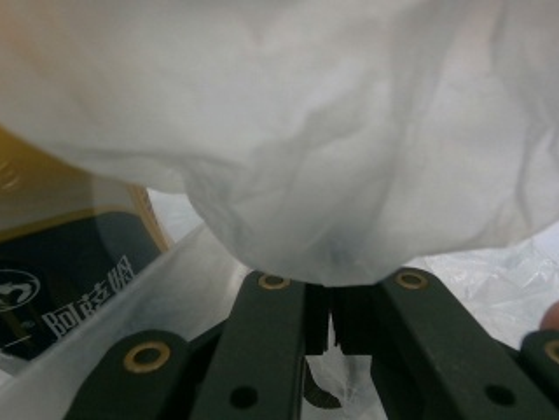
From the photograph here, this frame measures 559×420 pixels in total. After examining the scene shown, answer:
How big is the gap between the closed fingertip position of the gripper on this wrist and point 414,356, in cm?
5.7

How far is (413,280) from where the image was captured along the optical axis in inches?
2.96

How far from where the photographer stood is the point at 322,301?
0.081m

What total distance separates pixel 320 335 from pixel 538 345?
0.040 meters

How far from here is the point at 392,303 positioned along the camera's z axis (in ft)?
0.222

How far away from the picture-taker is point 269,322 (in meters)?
0.065

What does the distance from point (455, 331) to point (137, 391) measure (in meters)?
0.048

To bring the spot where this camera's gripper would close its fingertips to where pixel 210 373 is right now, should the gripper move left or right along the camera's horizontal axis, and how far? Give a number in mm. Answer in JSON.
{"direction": "left", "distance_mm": 24}

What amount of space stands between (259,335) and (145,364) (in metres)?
0.017

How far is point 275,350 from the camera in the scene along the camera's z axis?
0.190 feet

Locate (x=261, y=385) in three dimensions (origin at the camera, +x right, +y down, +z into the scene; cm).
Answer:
(-0.2, 2.4, 5.1)

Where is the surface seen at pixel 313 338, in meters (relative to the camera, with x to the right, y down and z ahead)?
(0.007, 0.027, 0.080)

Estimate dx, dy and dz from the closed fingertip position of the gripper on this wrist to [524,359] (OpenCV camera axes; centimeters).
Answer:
(2.2, 1.6, -5.6)

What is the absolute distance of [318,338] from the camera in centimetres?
8.1

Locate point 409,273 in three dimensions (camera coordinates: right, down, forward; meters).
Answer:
(0.027, 0.013, 0.077)

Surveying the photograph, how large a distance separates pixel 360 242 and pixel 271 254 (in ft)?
0.065

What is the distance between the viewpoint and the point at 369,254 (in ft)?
0.268

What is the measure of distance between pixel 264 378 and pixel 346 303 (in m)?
0.032

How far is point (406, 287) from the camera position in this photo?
7.2 centimetres

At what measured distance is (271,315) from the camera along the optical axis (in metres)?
0.067
